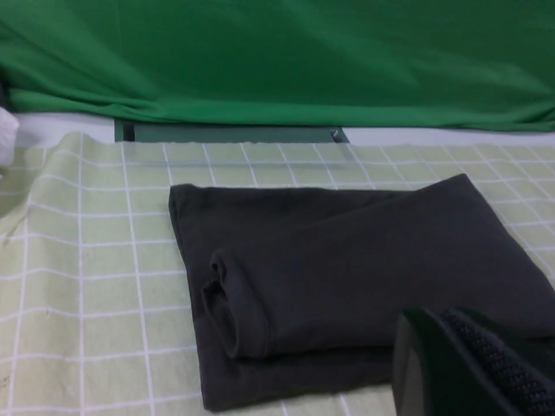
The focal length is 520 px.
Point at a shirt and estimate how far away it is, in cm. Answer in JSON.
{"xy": [356, 259], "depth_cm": 44.4}
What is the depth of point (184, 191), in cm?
52.7
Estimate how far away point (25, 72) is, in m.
0.607
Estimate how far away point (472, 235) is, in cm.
50.7
